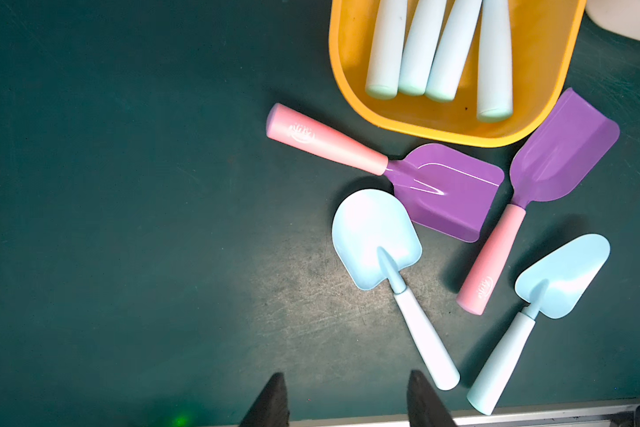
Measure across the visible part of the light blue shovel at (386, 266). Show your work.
True size ~ 20.7 cm
Endpoints: (353, 193), (444, 389)
Size in the image = sqrt((444 - 353)**2 + (389 - 193)**2) = 216 px
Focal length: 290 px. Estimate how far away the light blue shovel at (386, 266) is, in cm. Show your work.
Depth = focal length * true size / size in the image = 290 * 20.7 / 216 = 27.8 cm
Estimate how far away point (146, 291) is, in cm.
27.1
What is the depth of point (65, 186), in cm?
24.5
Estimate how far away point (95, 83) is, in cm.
23.3
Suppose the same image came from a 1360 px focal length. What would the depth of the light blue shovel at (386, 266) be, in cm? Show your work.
Depth = focal length * true size / size in the image = 1360 * 20.7 / 216 = 130.3 cm
